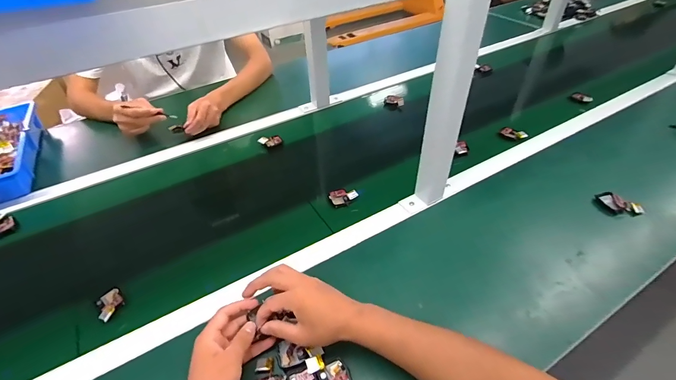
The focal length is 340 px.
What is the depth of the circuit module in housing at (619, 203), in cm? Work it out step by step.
Opposite edges: (595, 194), (642, 214)
Real size ≈ 9.3 cm
Size in the image = √((642 - 595)² + (214 - 194)²) = 51 px
Depth = focal length × real size / size in the image = 340 × 9.3 / 51 = 62.0 cm
